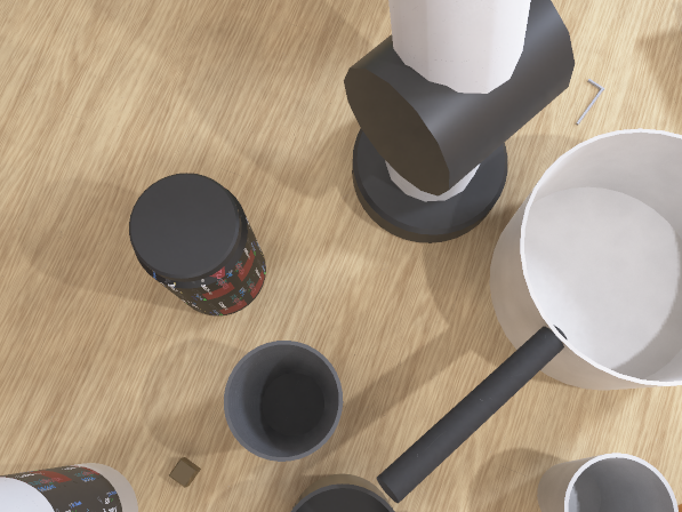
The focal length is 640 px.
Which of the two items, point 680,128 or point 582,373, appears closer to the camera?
point 582,373

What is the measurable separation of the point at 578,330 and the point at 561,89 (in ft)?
0.753

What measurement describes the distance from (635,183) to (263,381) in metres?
0.380

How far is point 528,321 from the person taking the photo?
0.506 metres

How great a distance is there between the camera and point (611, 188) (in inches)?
24.03

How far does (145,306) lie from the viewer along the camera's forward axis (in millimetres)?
589

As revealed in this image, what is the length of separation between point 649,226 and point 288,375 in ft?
1.193

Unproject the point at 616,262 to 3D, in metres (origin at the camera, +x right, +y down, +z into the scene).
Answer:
(0.255, 0.006, 0.596)

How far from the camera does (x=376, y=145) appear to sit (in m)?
0.499

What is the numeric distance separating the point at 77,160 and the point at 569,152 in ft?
1.472

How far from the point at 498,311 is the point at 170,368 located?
0.299 m

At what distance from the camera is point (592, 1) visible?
2.201 ft

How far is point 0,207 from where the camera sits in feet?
2.014

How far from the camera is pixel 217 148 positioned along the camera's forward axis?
629 mm

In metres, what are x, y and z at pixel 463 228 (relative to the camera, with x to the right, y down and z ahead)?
(0.109, -0.025, 0.576)

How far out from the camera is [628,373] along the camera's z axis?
570 millimetres

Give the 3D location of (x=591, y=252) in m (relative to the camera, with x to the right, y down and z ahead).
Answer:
(0.233, -0.003, 0.599)

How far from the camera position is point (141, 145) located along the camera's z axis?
0.630 m

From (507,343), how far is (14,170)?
0.494 metres
